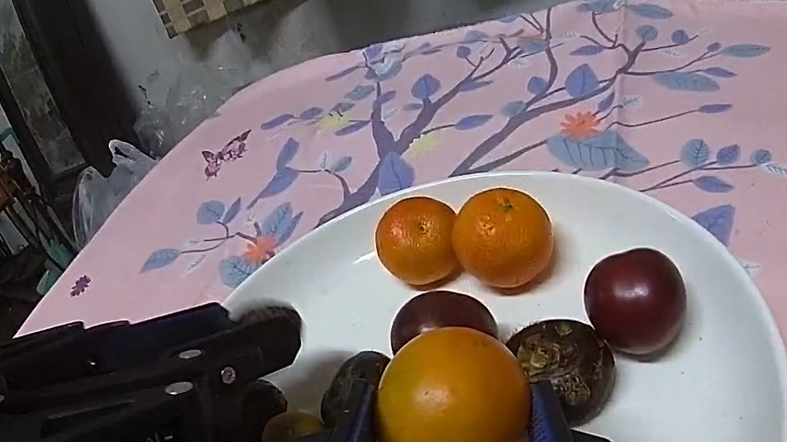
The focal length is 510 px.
1. Using the small orange at <502, 227> as the anchor, say whether the dark fruit at <636, 290> is right or left of it in the image.
right
2. Is the small orange at <502, 227> less than 10 centimetres wide?
Yes
